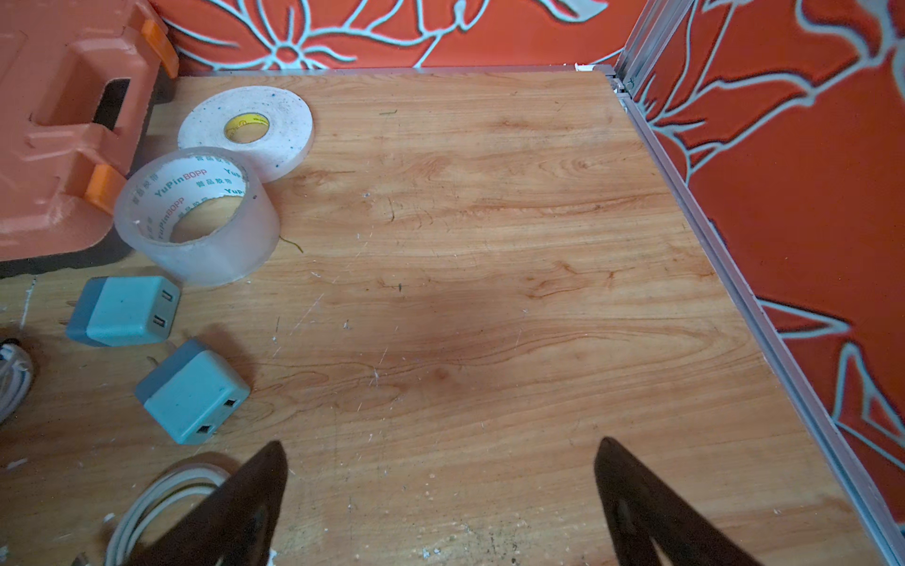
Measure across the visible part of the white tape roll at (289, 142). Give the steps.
Real span ≈ 12.7 cm
Edges: (199, 104), (309, 150)
Apparent span = sqrt((309 - 199)^2 + (150 - 104)^2) = 119 px
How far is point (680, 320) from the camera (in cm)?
26.8
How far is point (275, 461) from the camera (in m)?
0.09
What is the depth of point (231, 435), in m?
0.21
